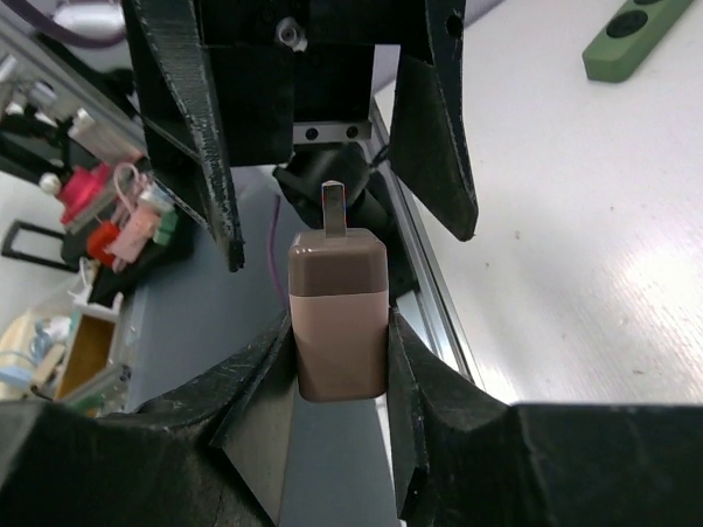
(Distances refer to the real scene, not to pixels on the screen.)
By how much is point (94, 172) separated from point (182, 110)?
1.335 metres

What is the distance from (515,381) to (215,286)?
1.607 feet

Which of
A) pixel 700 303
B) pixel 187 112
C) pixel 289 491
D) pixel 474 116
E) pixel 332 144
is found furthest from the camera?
pixel 474 116

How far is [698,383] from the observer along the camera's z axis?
297 millimetres

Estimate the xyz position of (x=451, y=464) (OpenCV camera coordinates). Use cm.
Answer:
(0.7, 1.4, 3.1)

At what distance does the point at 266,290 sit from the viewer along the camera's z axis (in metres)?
0.630

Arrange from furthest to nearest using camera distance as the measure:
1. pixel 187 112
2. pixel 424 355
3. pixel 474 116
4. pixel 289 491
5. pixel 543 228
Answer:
pixel 474 116 → pixel 543 228 → pixel 187 112 → pixel 424 355 → pixel 289 491

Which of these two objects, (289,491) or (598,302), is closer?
(289,491)

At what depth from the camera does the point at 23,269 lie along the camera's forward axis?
179.3 cm

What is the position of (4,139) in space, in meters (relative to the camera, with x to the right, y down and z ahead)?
(-0.908, -0.323, 1.200)

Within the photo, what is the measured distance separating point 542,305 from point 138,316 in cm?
68.6

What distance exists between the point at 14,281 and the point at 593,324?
6.802ft

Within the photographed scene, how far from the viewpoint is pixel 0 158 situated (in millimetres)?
1217

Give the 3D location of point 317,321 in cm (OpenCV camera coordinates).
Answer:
(-0.9, 1.5, 12.1)

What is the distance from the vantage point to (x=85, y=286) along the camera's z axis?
110.9cm

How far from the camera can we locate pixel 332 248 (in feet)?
0.387

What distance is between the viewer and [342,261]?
118 mm

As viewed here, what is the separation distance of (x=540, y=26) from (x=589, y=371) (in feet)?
1.488

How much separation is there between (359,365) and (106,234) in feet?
3.065

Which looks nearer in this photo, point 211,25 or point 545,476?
point 545,476

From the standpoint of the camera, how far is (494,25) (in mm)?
633

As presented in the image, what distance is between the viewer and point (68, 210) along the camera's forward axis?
1.264m

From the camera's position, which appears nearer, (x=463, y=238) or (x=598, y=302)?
(x=463, y=238)
